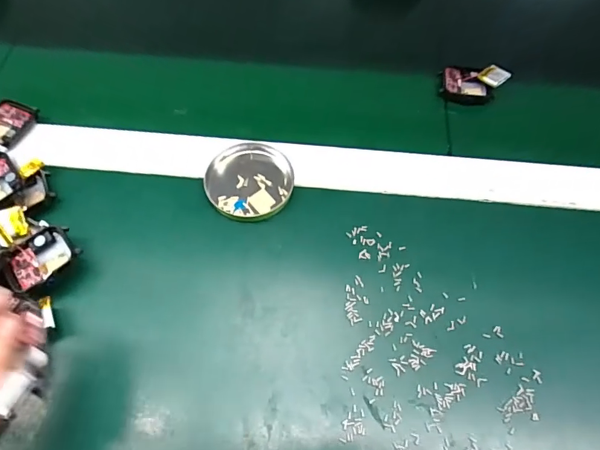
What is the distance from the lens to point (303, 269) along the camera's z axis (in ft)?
1.027

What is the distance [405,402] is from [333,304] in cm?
7.5

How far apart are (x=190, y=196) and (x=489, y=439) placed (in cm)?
25.8

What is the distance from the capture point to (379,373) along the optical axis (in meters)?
0.280

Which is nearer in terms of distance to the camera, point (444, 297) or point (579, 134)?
point (444, 297)

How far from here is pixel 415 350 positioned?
28.7 centimetres

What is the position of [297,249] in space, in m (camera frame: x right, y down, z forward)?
(-0.002, 0.018, 0.320)

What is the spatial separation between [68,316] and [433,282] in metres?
0.249

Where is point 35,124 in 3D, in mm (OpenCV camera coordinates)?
(-220, -83, 369)

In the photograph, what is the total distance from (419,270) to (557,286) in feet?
1.096

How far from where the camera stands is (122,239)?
1.070 feet

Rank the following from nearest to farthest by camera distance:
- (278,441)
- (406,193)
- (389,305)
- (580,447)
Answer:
1. (278,441)
2. (389,305)
3. (406,193)
4. (580,447)

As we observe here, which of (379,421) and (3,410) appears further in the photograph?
(379,421)

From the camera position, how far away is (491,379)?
0.918ft

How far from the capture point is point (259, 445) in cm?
26.0

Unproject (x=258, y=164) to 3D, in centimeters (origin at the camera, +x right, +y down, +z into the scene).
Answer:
(-3.3, -4.8, 35.3)

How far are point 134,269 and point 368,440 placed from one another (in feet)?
0.637

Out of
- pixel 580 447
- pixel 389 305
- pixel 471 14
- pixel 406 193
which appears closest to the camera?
pixel 389 305

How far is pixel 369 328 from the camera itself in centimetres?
29.3

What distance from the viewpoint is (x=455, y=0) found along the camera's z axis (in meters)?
1.018

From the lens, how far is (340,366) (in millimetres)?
282

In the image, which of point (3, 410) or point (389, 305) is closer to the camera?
point (3, 410)

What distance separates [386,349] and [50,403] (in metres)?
0.211
